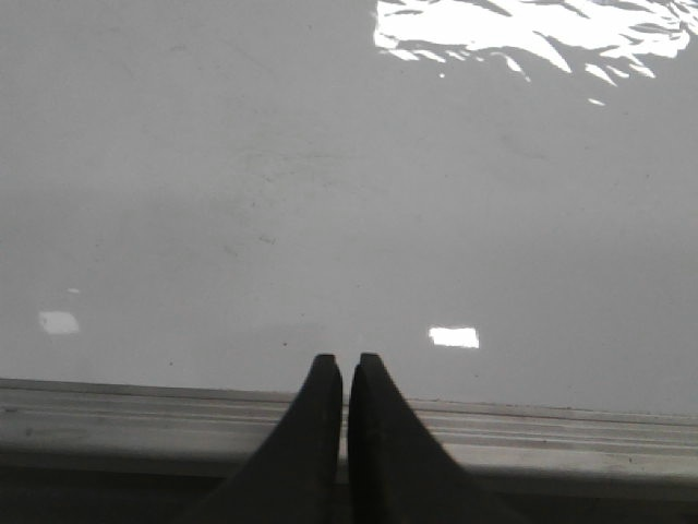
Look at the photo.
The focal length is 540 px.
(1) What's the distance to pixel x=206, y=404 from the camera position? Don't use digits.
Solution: Seventeen centimetres.
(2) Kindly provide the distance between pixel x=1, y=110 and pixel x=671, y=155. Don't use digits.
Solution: Twenty-two centimetres.
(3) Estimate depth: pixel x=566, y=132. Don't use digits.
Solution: Eighteen centimetres.
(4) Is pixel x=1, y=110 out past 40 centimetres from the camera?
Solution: No.
